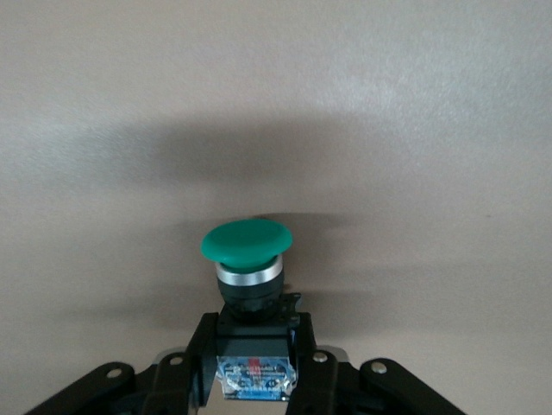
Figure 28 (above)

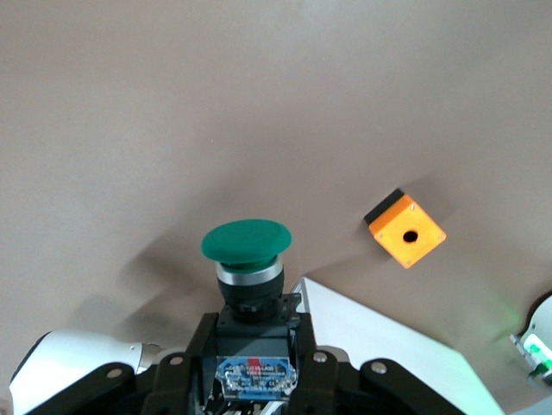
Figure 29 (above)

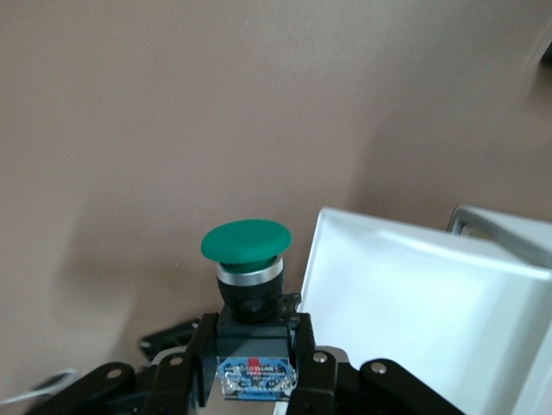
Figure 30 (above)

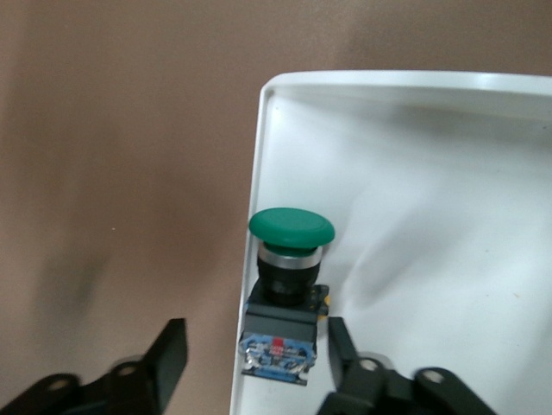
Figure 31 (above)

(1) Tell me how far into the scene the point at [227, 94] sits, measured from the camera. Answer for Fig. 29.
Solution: 452 millimeters
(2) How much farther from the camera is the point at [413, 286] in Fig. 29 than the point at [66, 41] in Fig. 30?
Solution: 252 millimeters
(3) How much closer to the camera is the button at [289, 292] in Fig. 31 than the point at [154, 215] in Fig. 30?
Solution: 205 millimeters
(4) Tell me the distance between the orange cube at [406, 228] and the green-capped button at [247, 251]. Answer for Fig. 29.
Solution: 379 millimeters
